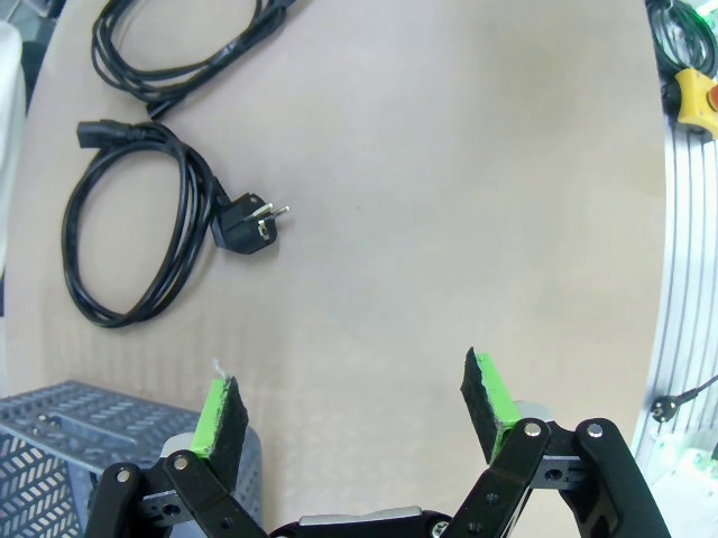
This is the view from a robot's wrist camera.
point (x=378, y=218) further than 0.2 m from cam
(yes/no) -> yes
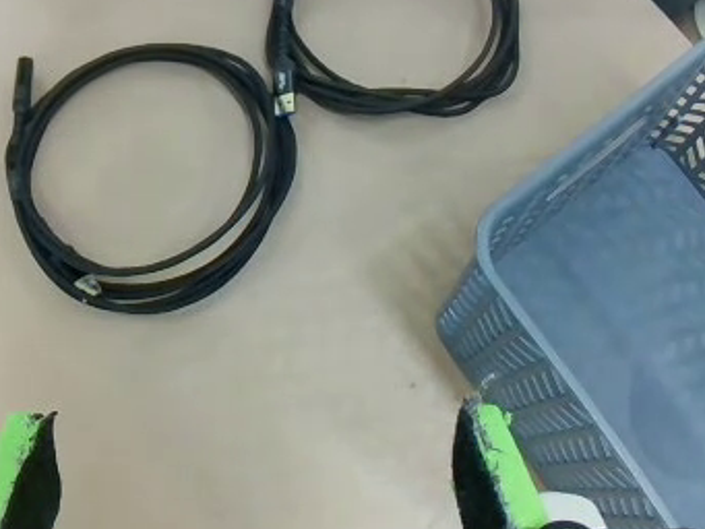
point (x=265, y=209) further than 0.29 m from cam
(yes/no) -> yes
